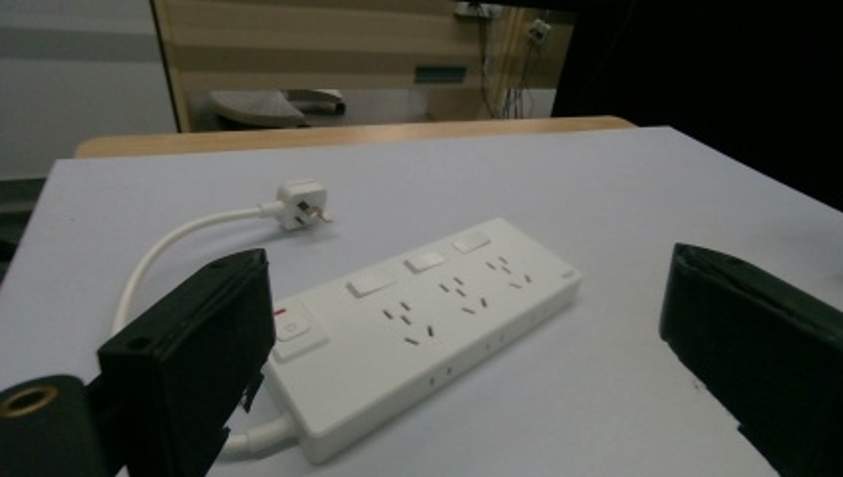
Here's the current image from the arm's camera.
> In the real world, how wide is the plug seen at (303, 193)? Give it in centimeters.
roughly 3.3 centimeters
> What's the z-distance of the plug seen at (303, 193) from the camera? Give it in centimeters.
roughly 32.8 centimeters
